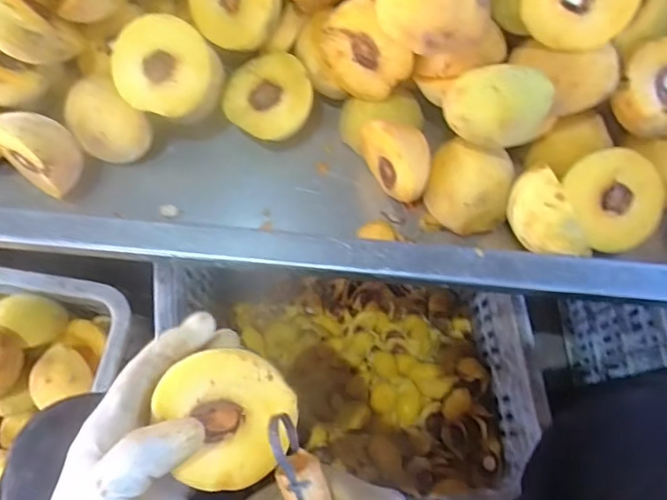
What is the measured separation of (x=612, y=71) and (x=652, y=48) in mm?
42

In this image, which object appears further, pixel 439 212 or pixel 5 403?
pixel 5 403

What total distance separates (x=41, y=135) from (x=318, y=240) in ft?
0.698

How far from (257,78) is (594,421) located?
1.174ft

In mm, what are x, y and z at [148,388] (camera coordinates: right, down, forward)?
(-103, 77, 296)

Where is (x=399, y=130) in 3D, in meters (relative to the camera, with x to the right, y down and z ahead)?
(0.049, -0.089, 0.393)

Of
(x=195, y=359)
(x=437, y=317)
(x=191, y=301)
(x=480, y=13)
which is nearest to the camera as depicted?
(x=195, y=359)

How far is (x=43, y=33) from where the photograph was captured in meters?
0.382

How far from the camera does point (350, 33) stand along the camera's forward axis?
0.404 meters

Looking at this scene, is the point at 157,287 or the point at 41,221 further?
the point at 157,287

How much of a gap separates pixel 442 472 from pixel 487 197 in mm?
329

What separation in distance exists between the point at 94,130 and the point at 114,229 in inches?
3.46

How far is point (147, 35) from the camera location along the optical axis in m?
0.386

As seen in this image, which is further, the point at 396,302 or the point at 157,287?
the point at 396,302

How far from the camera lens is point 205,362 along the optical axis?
0.978ft

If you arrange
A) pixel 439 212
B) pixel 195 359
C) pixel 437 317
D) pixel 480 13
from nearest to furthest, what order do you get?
pixel 195 359
pixel 480 13
pixel 439 212
pixel 437 317

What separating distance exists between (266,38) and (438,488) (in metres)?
0.477

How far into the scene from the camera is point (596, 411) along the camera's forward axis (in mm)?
366

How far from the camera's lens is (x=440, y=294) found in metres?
0.690

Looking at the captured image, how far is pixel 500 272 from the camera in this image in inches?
14.25

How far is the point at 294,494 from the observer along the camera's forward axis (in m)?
0.278

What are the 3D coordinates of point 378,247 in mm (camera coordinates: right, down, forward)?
(33, -2, 381)

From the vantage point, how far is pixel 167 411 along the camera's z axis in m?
0.290
